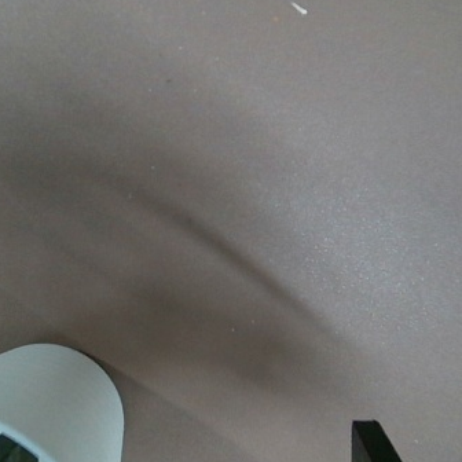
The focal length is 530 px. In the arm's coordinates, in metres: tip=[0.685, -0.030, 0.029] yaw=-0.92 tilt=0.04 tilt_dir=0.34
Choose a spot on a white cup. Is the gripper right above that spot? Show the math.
White cup: pixel (43, 396)
Going straight down, the gripper lands at: (197, 394)
Error right in the image ≈ -0.038 m
Error up in the image ≈ 0.019 m
Image right, in the arm's axes = (cos(yaw), sin(yaw)) = (cos(-0.92), sin(-0.92)) = (0.606, -0.796)
Image up, in the arm's axes = (-sin(yaw), cos(yaw)) = (0.796, 0.606)
Move = error right × image right + error up × image up = -0.038 × (0.606, -0.796) + 0.019 × (0.796, 0.606) = (-0.008, 0.042) m
Target = tip + move = (0.685, -0.030) + (-0.008, 0.042) = (0.677, 0.012) m
Length of the move = √((-0.008)² + 0.042²) = 0.043 m
Lined up (within 0.02 m)? 0.043 ≥ 0.02, so no
